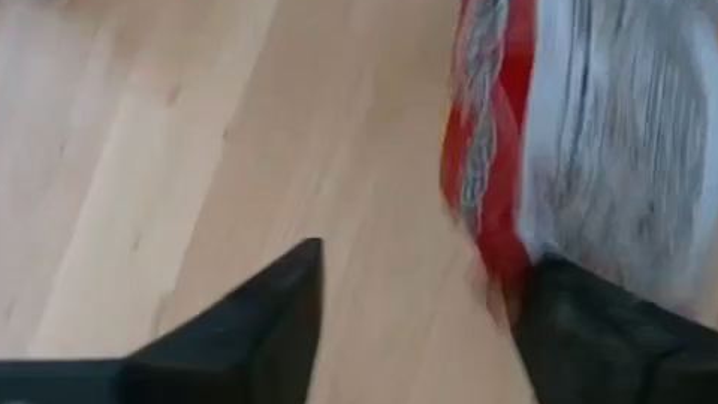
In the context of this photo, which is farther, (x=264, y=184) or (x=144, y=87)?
(x=144, y=87)

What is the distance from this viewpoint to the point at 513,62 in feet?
0.357

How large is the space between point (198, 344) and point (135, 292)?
0.796ft

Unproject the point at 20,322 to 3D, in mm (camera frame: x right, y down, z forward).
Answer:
(-217, 77, 316)

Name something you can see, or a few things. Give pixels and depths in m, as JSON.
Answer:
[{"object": "packet", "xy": [591, 103], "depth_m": 0.109}]

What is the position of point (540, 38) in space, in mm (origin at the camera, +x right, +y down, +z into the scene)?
(42, -37, 108)

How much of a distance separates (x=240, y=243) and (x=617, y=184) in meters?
0.189

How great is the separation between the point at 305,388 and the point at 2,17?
17.14 inches

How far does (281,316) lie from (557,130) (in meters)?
0.075

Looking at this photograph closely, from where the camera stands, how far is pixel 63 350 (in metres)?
0.296

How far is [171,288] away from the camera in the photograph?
0.268 m

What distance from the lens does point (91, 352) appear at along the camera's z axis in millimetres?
286

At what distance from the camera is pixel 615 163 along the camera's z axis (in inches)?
4.38

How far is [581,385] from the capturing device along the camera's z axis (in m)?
0.074

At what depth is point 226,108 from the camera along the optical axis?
27.0cm

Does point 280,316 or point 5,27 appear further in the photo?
point 5,27

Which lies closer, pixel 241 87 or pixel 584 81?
pixel 584 81

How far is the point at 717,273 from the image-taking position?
167mm
